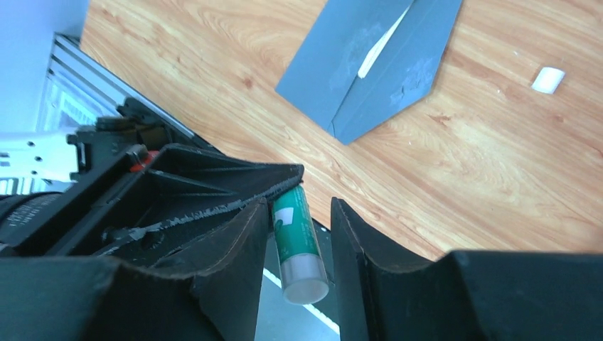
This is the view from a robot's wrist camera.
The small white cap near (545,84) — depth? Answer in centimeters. 30.1
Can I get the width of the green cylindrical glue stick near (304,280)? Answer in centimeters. 1.7
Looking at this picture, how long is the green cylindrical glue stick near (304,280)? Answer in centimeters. 5.5
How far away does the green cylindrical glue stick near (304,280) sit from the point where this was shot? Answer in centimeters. 11.9
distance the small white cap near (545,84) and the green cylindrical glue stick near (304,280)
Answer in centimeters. 33.0
